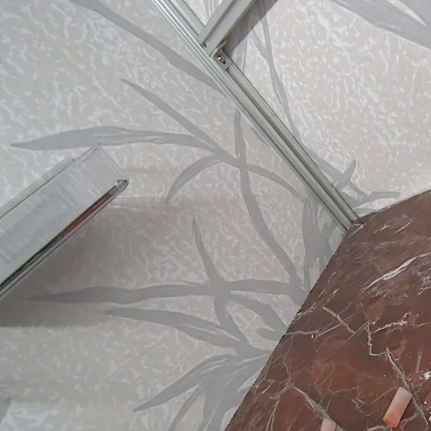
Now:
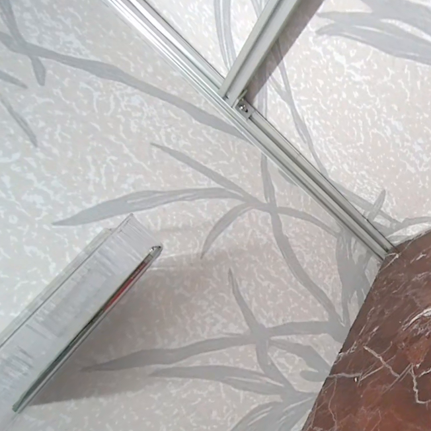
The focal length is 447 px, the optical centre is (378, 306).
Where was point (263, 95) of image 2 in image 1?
[242, 49]
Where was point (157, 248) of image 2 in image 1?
[122, 183]
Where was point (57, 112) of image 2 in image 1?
[24, 31]
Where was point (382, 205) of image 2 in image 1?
[351, 176]
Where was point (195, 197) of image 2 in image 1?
[164, 141]
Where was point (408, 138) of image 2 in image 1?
[383, 110]
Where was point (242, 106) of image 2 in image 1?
[220, 57]
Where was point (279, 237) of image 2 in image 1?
[247, 194]
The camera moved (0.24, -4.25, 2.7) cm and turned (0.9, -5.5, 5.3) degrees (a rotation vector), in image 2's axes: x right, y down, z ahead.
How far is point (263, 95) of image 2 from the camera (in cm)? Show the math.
Same point in image 1: (242, 49)
Lens distortion: small, but non-square pixels can throw off triangulation
Depth by eye ≈ 77.2 cm
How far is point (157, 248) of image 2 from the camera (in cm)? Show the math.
Same point in image 1: (122, 183)
Lens distortion: small, but non-square pixels can throw off triangulation
Depth by eye ≈ 59.5 cm
